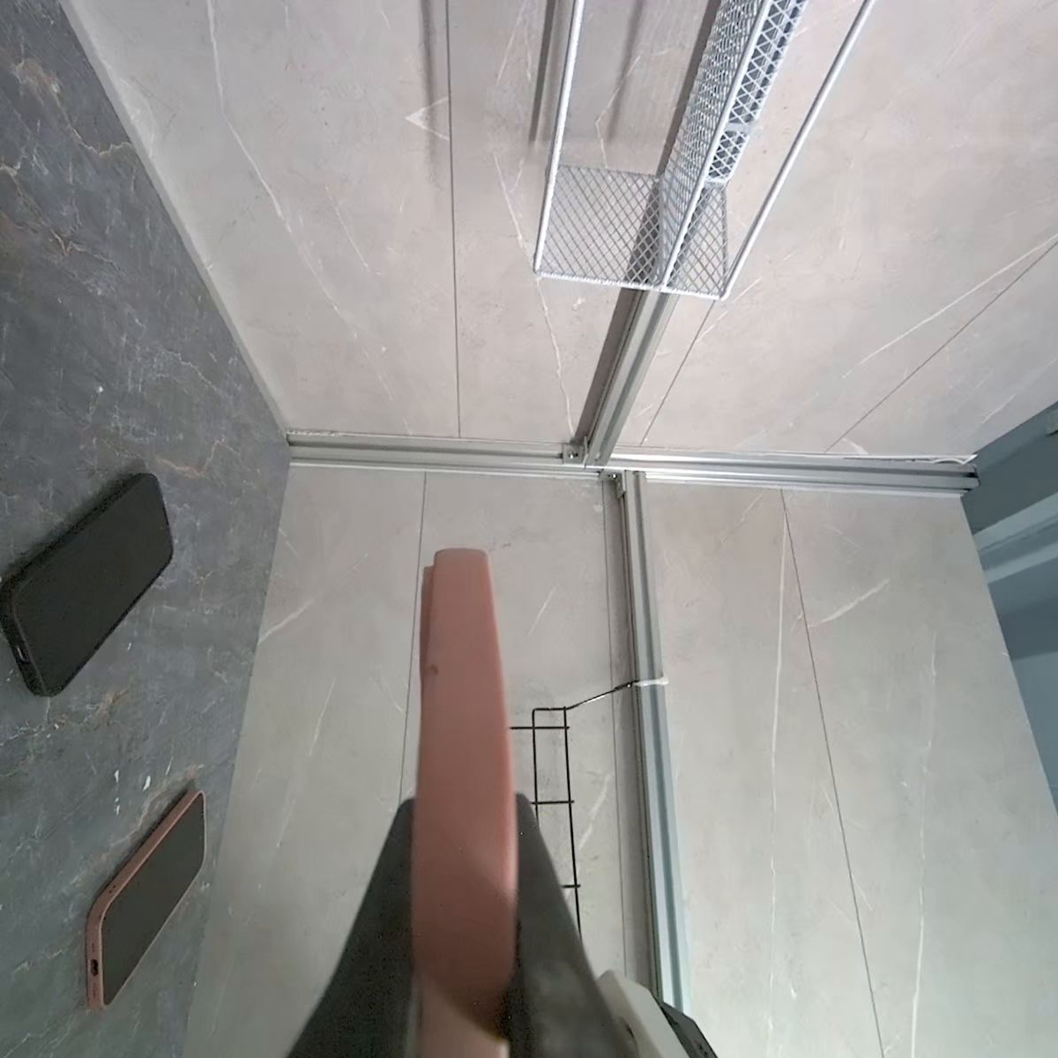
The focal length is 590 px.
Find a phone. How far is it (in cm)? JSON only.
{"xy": [63, 600], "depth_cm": 35.5}
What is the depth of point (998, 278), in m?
0.534
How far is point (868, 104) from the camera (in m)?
0.407
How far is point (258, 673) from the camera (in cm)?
75.1
